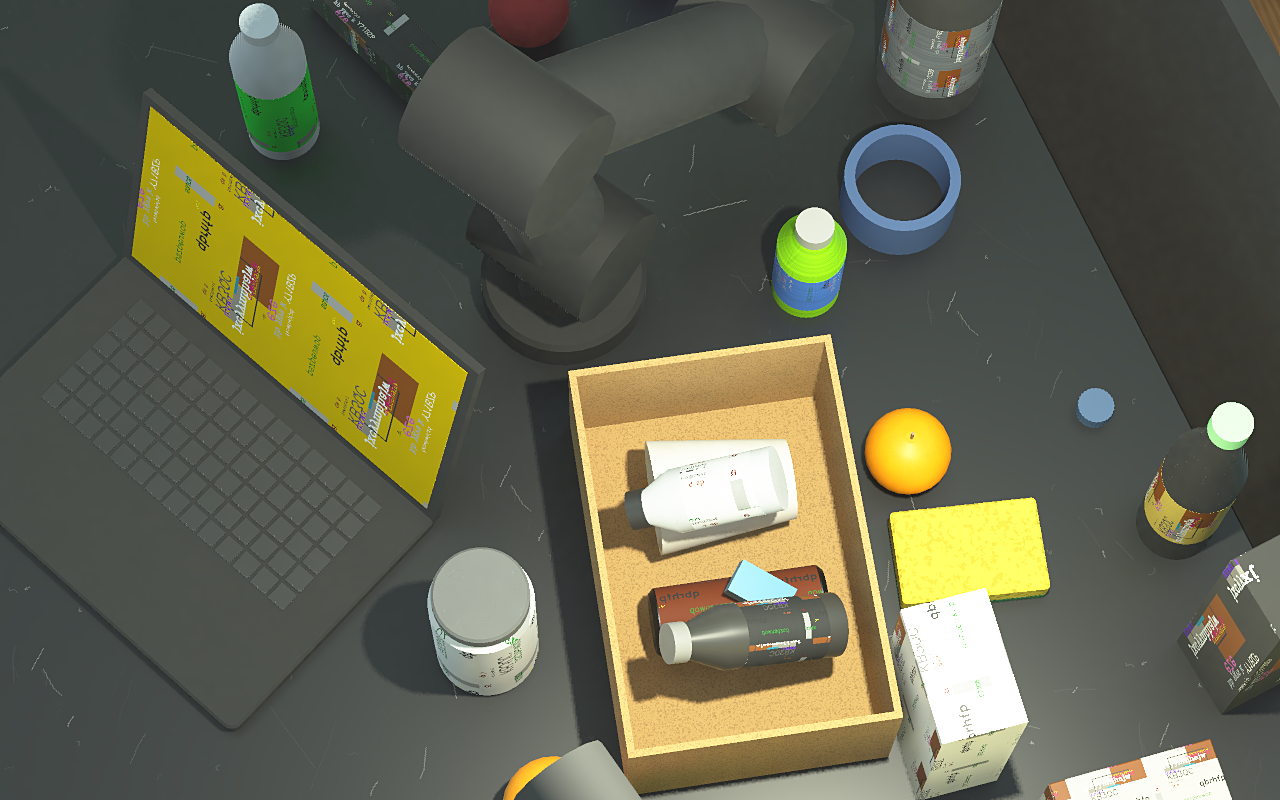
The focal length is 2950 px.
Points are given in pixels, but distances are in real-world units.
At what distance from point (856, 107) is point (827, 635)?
492mm

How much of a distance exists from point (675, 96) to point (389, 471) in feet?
1.325

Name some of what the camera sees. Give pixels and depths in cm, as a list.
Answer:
- sponge [969,552]: 226.4 cm
- bottle [759,633]: 213.7 cm

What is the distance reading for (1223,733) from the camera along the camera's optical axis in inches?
88.26

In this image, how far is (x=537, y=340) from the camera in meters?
2.310

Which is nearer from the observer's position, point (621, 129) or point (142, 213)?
point (621, 129)

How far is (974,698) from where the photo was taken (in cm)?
206.3

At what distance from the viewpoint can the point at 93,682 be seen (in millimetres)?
2247

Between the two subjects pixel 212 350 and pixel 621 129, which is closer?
pixel 621 129

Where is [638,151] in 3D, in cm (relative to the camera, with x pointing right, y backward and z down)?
(-0.1, -240.7, -20.3)

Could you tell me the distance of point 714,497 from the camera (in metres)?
2.157

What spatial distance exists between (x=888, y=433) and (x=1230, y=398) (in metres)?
0.469

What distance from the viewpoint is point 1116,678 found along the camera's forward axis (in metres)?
2.256

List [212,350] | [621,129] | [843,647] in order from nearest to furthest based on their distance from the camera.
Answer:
[621,129] < [843,647] < [212,350]

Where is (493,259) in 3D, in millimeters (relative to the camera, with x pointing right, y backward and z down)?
(-112, -2257, -108)

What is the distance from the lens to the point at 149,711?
2.239m

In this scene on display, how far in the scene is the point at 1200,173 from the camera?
2460mm

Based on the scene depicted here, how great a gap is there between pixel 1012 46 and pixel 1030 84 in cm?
4.2
